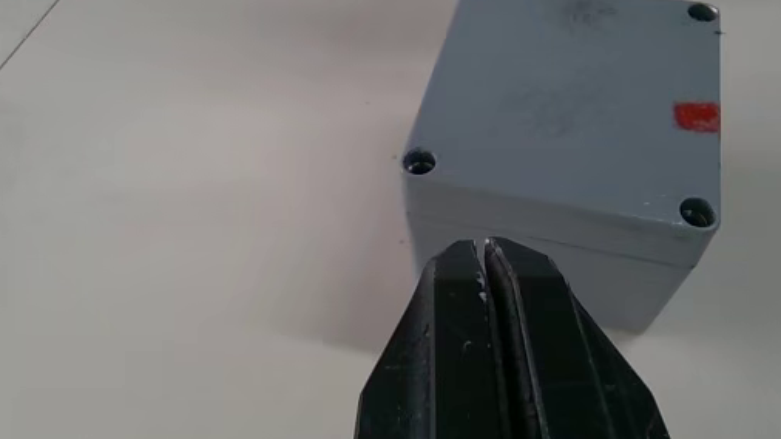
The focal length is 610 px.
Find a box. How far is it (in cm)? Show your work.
Position in the image: (567, 130)
Opposite edges: (412, 132), (720, 174)
Apparent size = sqrt((720 - 412)^2 + (174 - 132)^2) = 311 px
True size ≈ 7.1 cm
Distance from the camera = focal length * true size / apparent size = 610 * 7.1 / 311 = 13.9 cm
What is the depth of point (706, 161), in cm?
13.8
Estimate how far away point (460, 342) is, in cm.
6.8
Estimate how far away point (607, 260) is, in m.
0.147
